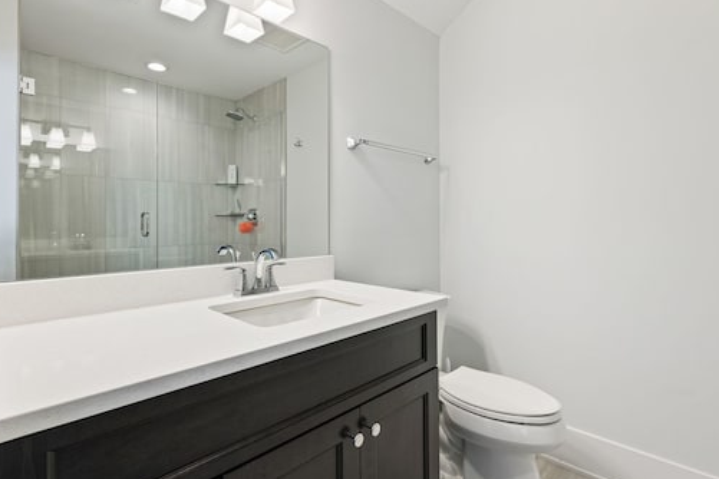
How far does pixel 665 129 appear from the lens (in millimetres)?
1545

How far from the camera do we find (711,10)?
1442mm

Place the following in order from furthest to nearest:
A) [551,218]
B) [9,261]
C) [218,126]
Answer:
[551,218], [218,126], [9,261]

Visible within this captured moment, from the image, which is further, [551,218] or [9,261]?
[551,218]

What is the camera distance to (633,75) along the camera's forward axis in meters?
1.60

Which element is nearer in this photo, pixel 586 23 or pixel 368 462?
pixel 368 462

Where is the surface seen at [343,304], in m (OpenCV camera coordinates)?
(-0.06, 0.22, 1.29)

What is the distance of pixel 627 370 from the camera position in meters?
1.67

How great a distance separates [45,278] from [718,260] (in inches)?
85.5

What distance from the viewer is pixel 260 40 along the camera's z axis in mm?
1386

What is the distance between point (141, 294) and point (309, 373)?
58 centimetres

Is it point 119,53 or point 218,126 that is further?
point 218,126

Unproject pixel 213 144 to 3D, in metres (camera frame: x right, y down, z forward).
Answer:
(-0.49, -0.32, 1.26)

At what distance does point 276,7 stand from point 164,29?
0.41 m

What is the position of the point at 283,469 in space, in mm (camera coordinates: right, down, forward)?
(-152, 453, 761)

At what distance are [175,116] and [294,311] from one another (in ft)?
2.43

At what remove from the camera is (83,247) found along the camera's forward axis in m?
0.99

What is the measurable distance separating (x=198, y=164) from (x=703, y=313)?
6.26ft

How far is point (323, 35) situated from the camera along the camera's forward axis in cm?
158

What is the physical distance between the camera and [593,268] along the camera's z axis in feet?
5.69

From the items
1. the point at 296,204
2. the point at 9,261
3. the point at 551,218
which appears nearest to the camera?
the point at 9,261

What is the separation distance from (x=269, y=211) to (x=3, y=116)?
767 millimetres

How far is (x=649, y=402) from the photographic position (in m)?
1.62
